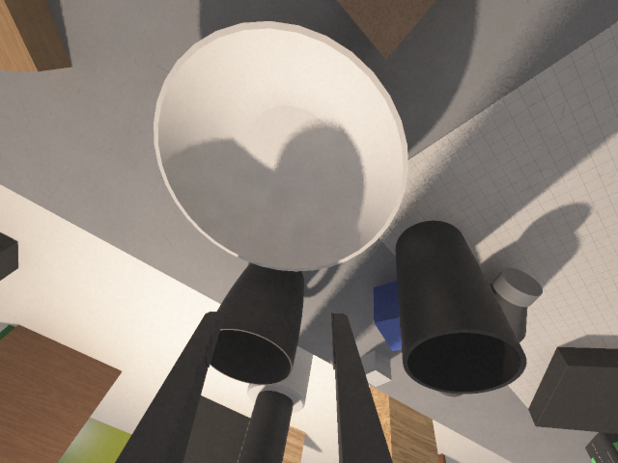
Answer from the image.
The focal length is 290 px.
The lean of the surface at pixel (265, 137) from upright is 90°.
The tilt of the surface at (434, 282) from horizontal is 88°.
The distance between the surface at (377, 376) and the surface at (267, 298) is 19cm.
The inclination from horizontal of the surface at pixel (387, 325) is 1°.
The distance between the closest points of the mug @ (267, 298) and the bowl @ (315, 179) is 2cm.
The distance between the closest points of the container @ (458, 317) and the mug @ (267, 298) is 9cm.
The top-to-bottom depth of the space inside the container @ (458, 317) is 10cm.
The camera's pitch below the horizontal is 54°.
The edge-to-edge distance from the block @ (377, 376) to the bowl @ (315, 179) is 18cm.
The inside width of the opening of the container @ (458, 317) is 6cm.
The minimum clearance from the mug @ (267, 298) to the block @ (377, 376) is 10cm.
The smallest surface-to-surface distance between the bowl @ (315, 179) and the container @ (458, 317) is 3cm.
